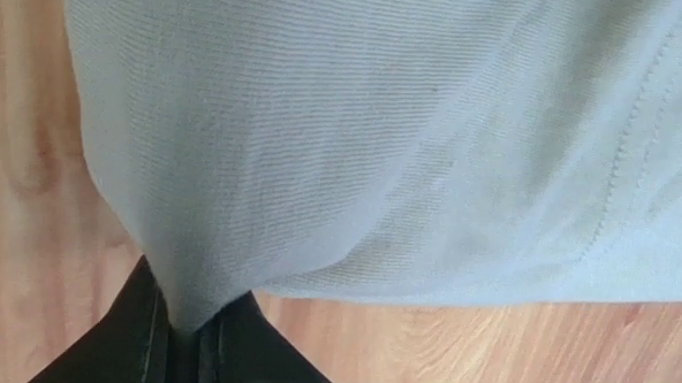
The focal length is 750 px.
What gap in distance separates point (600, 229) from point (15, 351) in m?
0.174

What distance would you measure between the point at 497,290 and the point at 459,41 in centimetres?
9.1

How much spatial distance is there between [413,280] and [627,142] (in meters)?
0.071

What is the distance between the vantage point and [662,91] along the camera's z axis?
22.1 centimetres

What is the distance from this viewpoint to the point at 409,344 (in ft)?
0.783

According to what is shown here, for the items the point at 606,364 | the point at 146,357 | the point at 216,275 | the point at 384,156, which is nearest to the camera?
the point at 146,357

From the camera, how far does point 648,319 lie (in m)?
0.296

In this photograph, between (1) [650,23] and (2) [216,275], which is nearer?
(2) [216,275]

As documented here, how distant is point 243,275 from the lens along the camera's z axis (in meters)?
0.133

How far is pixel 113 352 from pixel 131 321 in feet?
0.040

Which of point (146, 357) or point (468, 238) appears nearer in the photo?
point (146, 357)

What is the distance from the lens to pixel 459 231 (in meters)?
0.211

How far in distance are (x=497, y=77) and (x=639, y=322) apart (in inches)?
5.72

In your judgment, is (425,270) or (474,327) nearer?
(425,270)

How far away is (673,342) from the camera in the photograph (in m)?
0.317

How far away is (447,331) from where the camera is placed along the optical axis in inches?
9.59

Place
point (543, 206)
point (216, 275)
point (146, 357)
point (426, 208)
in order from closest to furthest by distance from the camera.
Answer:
point (146, 357) → point (216, 275) → point (426, 208) → point (543, 206)

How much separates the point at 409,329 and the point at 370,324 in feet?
0.051

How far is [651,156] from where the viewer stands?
0.235 m

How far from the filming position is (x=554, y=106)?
0.206 m

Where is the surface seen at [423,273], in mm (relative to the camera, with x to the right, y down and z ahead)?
(21, 22, 213)

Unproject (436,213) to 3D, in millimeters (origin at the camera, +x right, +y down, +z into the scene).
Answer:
(23, 6, 204)

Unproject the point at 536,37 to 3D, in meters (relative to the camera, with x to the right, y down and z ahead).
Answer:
(0.045, -0.037, 0.192)
